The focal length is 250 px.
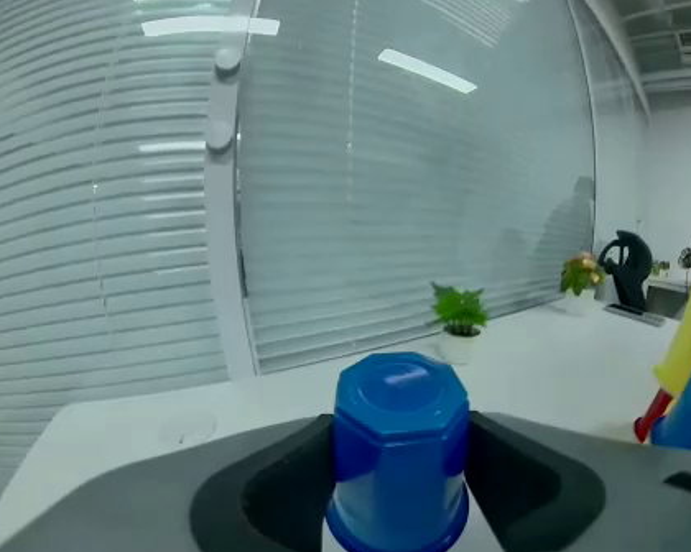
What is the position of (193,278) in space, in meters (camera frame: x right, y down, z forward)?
(-0.173, 0.001, 0.271)

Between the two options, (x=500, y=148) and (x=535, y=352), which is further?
(x=500, y=148)

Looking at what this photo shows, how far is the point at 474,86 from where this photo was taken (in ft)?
1.218

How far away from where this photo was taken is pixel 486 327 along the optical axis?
415 mm

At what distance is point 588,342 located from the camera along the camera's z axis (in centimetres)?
29.6

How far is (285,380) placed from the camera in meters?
0.291

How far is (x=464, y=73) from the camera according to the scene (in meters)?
0.361

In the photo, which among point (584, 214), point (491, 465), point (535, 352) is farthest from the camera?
point (584, 214)

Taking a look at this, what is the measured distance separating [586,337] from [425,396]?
1.588 ft

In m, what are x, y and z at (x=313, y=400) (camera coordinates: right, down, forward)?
(-0.038, 0.132, 0.251)

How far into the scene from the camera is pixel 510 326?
16.16 inches

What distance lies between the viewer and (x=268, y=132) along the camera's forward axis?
0.932ft

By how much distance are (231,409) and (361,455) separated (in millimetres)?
227

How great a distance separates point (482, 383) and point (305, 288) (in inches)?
9.88

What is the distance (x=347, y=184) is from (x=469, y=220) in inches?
9.20

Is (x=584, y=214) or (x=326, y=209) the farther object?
(x=584, y=214)

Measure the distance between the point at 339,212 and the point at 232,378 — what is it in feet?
0.822

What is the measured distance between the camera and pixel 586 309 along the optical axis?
0.402 m

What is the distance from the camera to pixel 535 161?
1.496 ft

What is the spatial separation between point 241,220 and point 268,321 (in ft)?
0.413

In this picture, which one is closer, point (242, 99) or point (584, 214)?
point (242, 99)

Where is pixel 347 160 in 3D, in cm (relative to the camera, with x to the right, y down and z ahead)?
(0.0, -15.5, 32.1)

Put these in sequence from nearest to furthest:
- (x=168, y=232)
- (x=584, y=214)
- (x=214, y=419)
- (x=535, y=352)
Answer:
(x=214, y=419)
(x=168, y=232)
(x=535, y=352)
(x=584, y=214)
